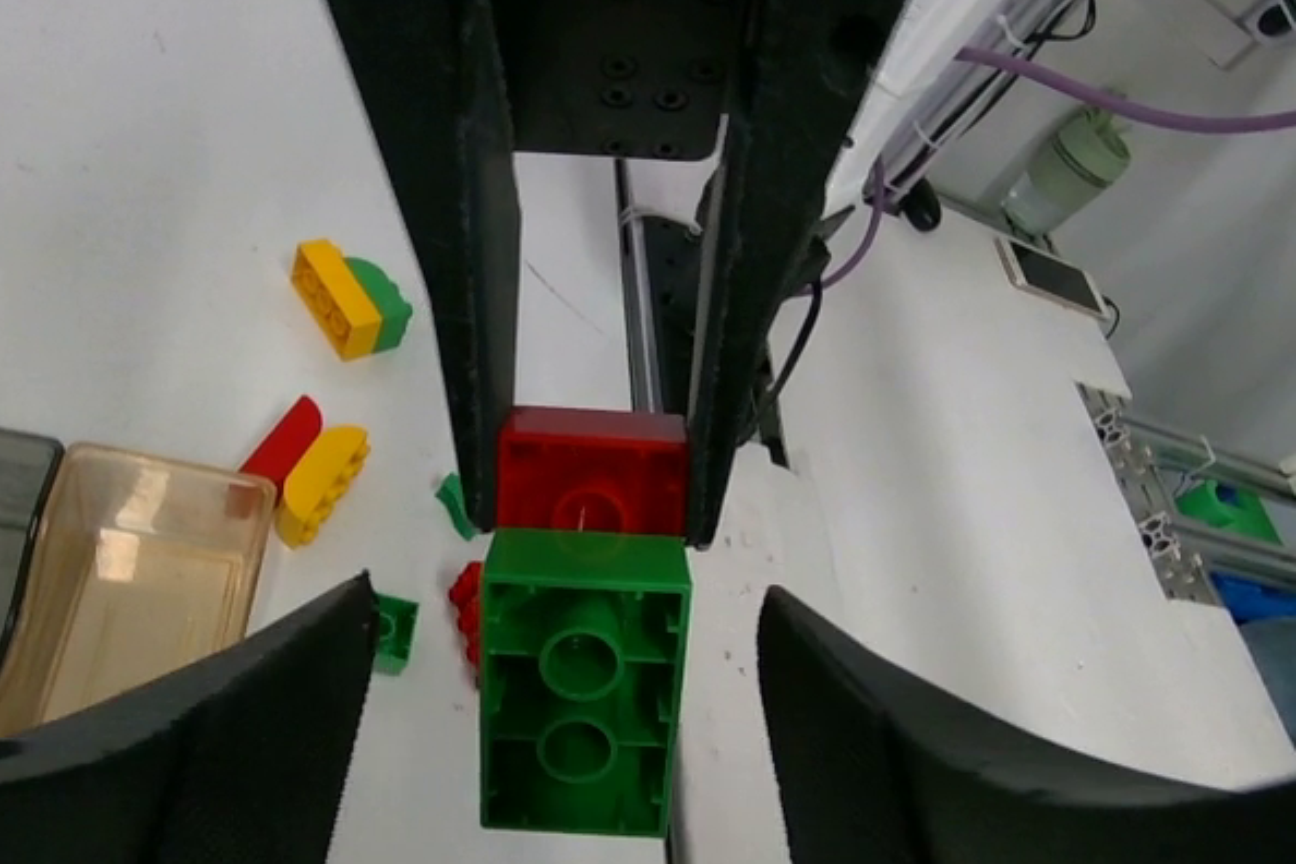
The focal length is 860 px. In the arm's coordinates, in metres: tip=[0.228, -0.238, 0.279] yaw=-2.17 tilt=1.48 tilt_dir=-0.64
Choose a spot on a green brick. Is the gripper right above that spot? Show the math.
Green brick: at (585, 612)
Going straight down, the gripper lands at: (561, 599)
Offset right in the picture ~ -0.003 m
Offset up in the picture ~ -0.012 m
Picture right, in the arm's axes = (cos(yaw), sin(yaw)) = (cos(-2.17), sin(-2.17)) = (-0.564, -0.826)
Picture up, in the arm's axes = (-sin(yaw), cos(yaw)) = (0.826, -0.564)
Move = offset right * picture right + offset up * picture up = -0.003 * (-0.564, -0.826) + (-0.012) * (0.826, -0.564) = (-0.008, 0.009) m
Goal = tip + move = (0.228, -0.238) + (-0.008, 0.009) = (0.220, -0.229) m
Length of the move = sqrt((-0.008)**2 + 0.009**2) = 0.012 m
Lined up (within 0.02 m)? 0.012 < 0.02, so yes
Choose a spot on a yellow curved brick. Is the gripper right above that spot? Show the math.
Yellow curved brick: at (332, 459)
Going straight down, the gripper lands at: (561, 599)
Offset right in the picture ~ -0.035 m
Offset up in the picture ~ 0.179 m
Picture right, in the arm's axes = (cos(yaw), sin(yaw)) = (cos(-2.17), sin(-2.17)) = (-0.564, -0.826)
Picture up, in the arm's axes = (-sin(yaw), cos(yaw)) = (0.826, -0.564)
Move = offset right * picture right + offset up * picture up = -0.035 * (-0.564, -0.826) + 0.179 * (0.826, -0.564) = (0.168, -0.072) m
Goal = tip + move = (0.228, -0.238) + (0.168, -0.072) = (0.396, -0.310) m
Length of the move = sqrt(0.168**2 + (-0.072)**2) = 0.183 m
Lined up (within 0.02 m)? 0.183 >= 0.02, so no
